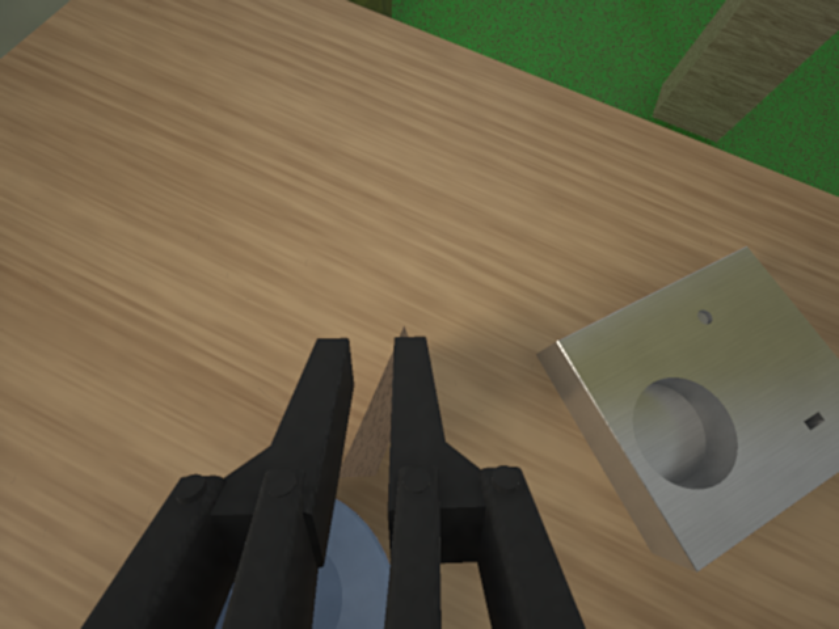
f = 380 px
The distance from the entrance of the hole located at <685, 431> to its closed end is 2.0 cm.
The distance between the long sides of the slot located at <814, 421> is 0.5 cm.
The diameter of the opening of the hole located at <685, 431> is 5.4 cm.
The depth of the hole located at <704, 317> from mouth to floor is 0.3 cm.
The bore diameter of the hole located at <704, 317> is 0.8 cm.
